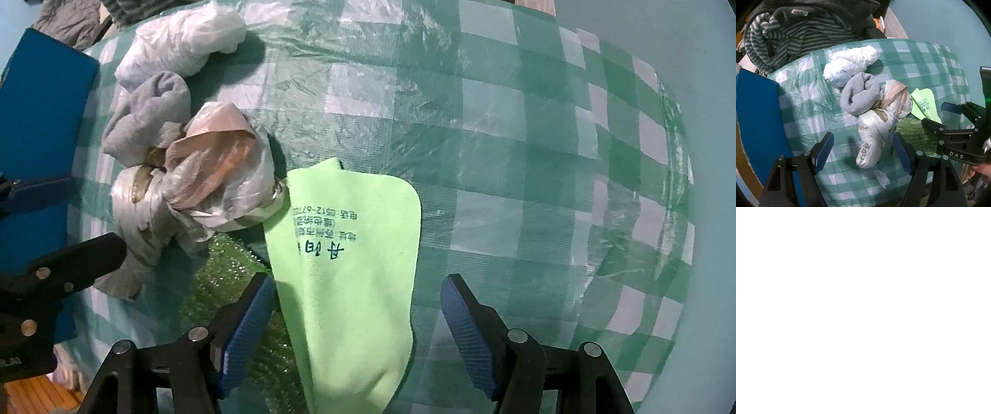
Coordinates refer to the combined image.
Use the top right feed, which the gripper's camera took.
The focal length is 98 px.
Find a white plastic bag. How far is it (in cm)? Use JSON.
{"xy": [850, 66], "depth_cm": 12.6}
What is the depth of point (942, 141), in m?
0.084
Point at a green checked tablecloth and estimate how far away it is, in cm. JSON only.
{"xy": [803, 111], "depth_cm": 15.5}
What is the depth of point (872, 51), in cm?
13.2
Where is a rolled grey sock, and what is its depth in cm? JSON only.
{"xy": [862, 97], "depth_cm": 12.0}
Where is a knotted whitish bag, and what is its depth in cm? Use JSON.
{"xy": [876, 132], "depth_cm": 12.3}
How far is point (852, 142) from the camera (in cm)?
16.0
